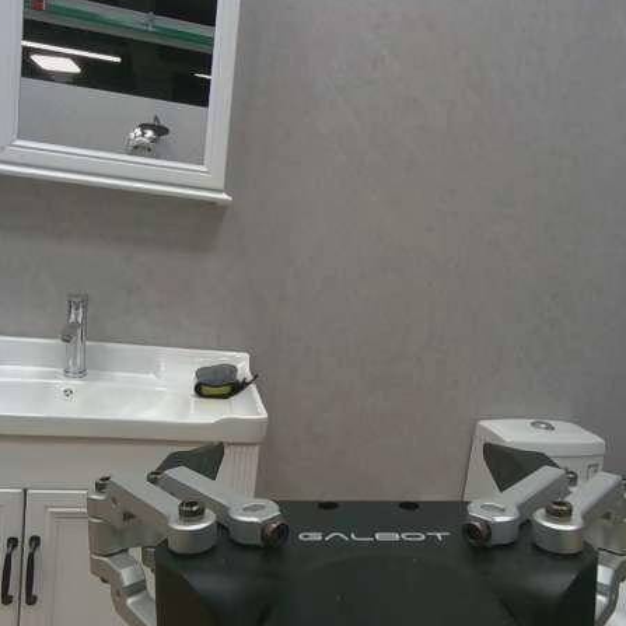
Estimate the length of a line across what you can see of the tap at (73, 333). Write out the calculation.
Actual span: about 19.5 cm
Edges: (73, 377), (74, 293)
Apparent span = sqrt((74 - 73)^2 + (377 - 293)^2) = 84 px
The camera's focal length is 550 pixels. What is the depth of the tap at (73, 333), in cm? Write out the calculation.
Depth = focal length * actual span / apparent span = 550 * 19.5 / 84 = 127.7 cm
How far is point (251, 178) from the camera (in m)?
1.347
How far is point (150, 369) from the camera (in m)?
1.325
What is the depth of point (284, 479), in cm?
148.7
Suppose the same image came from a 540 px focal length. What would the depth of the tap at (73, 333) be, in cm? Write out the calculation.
Depth = focal length * actual span / apparent span = 540 * 19.5 / 84 = 125.4 cm
